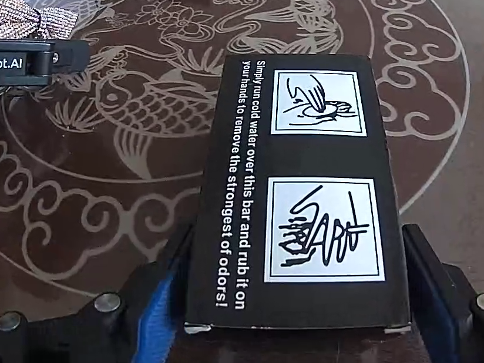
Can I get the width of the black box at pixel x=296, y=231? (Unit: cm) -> Roughly 5.9 cm.
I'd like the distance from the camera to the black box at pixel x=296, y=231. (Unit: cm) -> Roughly 9.9 cm.
